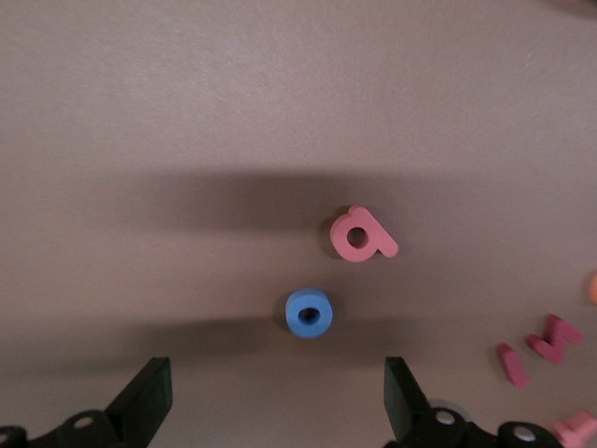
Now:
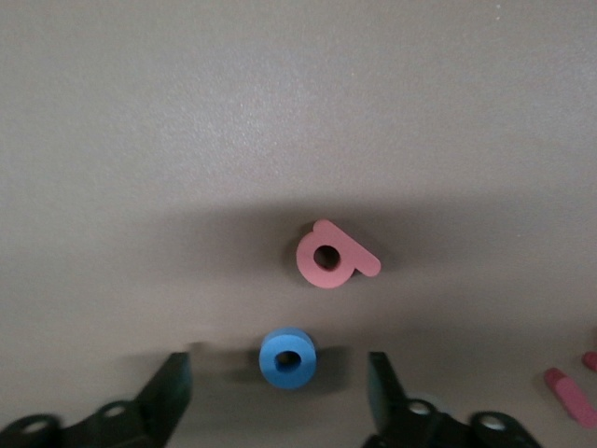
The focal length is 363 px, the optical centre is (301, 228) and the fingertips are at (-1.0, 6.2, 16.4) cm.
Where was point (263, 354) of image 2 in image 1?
[289, 308]
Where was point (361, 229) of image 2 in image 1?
[386, 215]
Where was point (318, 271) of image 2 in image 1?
[348, 246]
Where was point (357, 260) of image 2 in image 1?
[380, 243]
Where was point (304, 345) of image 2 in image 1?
[324, 304]
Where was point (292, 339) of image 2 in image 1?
[315, 298]
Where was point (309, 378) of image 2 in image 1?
[325, 330]
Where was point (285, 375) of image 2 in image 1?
[306, 326]
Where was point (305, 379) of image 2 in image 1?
[321, 330]
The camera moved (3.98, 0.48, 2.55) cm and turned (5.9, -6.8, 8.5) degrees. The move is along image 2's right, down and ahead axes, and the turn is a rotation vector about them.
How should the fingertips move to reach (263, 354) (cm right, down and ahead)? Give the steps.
Same point in image 1: (289, 308)
Lens distortion: small
With the camera's turn undone = (289, 308) rotated by (-5.9, 6.8, -8.5) degrees = (348, 346)
Shift in x = 348 - 263 = 85 px
Pixels from centre = 348 - 301 = 47 px
Depth = (focal length * move right - pixels from centre * move ahead) / shift = (363 * 3.98 - 47 * 2.55) / 85 = (1444.74 - 119.85) / 85 = 1324.89 / 85 = 15.6 cm
Right of the camera = (x - centre x) * depth / focal length = (263 - 301) * 15.6 / 363 = -1.6 cm
Down from the camera = (y - centre y) * depth / focal length = (354 - 228) * 15.6 / 363 = 5.4 cm
From the fingertips = (right, down, depth) - fingertips = (-1.6, 5.4, 15.6) - (-1.0, 6.2, 16.4) = (-0.6, -0.8, -0.8) cm
Would the fingertips close on that exact spot? yes
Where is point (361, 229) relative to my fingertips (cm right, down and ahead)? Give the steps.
Same point in image 1: (386, 215)
Lens distortion: small
With the camera's turn undone = (386, 215) rotated by (-5.9, 6.8, -8.5) degrees = (433, 236)
Shift in x = 433 - 361 = 72 px
Pixels from centre = 433 - 301 = 132 px
Depth = (focal length * move right - pixels from centre * move ahead) / shift = (363 * 3.98 - 132 * 2.55) / 72 = (1444.74 - 336.6) / 72 = 1108.14 / 72 = 15.4 cm
Right of the camera = (x - centre x) * depth / focal length = (361 - 301) * 15.4 / 363 = 2.5 cm
Down from the camera = (y - centre y) * depth / focal length = (229 - 228) * 15.4 / 363 = 0.0 cm
From the fingertips = (right, down, depth) - fingertips = (2.5, 0.0, 15.4) - (-1.0, 6.2, 16.4) = (3.5, -6.2, -1.0) cm
Would the fingertips close on that exact spot? no
